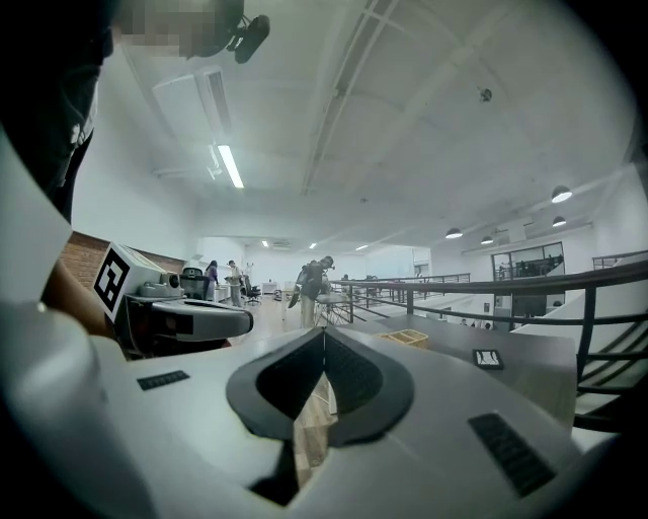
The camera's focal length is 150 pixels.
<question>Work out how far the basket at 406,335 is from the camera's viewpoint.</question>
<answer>0.64 m.</answer>
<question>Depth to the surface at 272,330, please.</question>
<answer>2.96 m.</answer>
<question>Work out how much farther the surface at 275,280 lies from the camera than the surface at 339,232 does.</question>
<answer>1.33 m.</answer>
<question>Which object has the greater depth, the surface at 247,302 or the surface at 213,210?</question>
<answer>The surface at 247,302.</answer>
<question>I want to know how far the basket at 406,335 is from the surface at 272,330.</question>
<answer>3.01 m.</answer>
